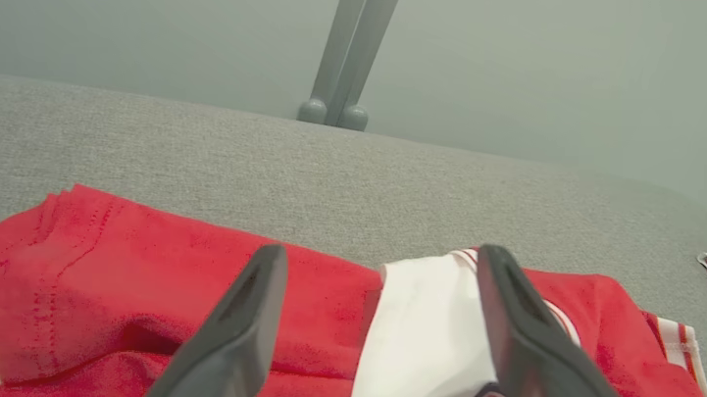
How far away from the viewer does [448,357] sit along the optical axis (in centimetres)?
18.3

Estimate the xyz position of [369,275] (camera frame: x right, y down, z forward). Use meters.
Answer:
(0.008, 0.040, 0.242)

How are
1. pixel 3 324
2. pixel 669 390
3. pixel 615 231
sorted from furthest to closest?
1. pixel 615 231
2. pixel 669 390
3. pixel 3 324

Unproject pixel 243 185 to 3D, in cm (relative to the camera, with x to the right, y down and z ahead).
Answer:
(-6.6, -0.7, 29.2)

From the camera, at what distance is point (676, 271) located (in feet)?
1.32

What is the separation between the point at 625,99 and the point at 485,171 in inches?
21.33

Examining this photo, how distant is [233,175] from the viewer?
297 millimetres

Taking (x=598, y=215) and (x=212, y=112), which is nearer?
(x=212, y=112)

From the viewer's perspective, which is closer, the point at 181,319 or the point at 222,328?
the point at 222,328

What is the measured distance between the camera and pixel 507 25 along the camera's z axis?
0.70 metres

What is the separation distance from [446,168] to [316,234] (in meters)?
0.17

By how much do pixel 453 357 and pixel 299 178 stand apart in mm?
172

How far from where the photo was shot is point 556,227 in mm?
385

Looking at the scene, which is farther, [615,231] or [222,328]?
[615,231]

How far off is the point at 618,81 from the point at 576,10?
0.17 meters

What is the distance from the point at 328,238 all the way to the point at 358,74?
465mm

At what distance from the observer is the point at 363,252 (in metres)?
0.28

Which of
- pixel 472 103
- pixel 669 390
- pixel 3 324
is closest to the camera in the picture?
pixel 3 324

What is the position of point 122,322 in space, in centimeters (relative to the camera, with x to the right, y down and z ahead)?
(-7.4, 4.0, 15.1)

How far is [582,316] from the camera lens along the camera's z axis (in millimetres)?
229

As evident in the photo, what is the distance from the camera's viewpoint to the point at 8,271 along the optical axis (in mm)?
151

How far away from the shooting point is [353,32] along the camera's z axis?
65.4 centimetres

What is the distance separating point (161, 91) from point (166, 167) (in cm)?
39.6
